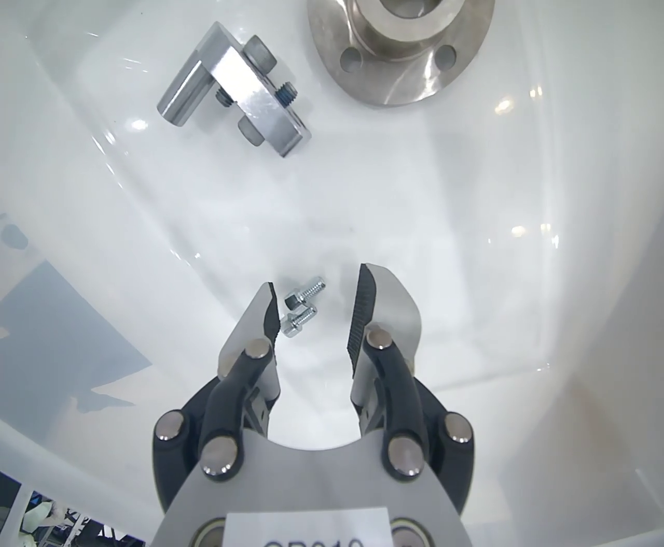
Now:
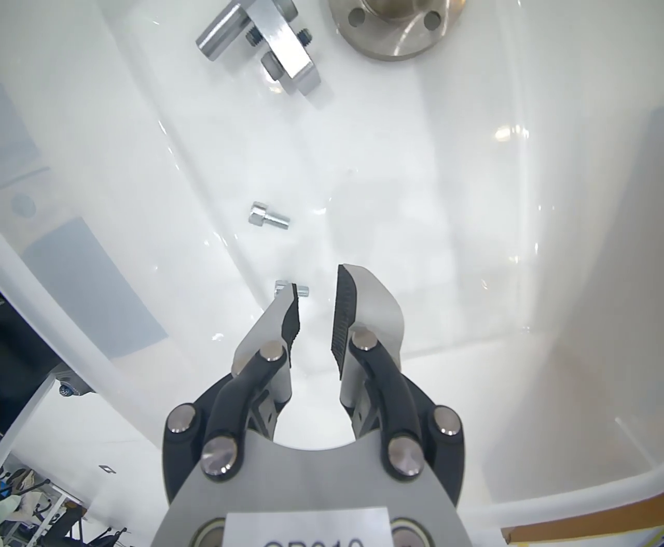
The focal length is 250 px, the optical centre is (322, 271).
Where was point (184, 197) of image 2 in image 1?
[169, 260]
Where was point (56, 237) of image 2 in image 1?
[40, 303]
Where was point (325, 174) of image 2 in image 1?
[323, 230]
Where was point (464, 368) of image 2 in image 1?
[479, 401]
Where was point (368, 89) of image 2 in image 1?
[367, 138]
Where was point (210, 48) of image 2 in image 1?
[175, 113]
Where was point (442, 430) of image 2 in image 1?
on the gripper
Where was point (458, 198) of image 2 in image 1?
[473, 247]
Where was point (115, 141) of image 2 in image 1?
[84, 207]
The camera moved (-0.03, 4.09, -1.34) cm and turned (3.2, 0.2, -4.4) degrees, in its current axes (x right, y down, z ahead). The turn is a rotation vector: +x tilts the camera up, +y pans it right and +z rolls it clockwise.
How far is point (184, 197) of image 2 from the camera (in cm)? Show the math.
In image 1: (169, 260)
Lens distortion: small
Corrected for the turn = (169, 260) rotated by (-3.2, -0.2, 4.4) degrees = (169, 262)
Parallax in y = 262 - 197 = 65 px
Pixels from centre = 262 - 271 = -9 px
Depth = (focal length * move down - pixels from centre * move ahead) / parallax = (250 * 4.09 - (-9) * (-1.34)) / 65 = (1022.5 - 12.06) / 65 = 1010.44 / 65 = 15.5 cm
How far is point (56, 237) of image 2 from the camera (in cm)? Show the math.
In image 1: (40, 303)
Lens distortion: too large to triangulate
Depth ≈ 17.2 cm
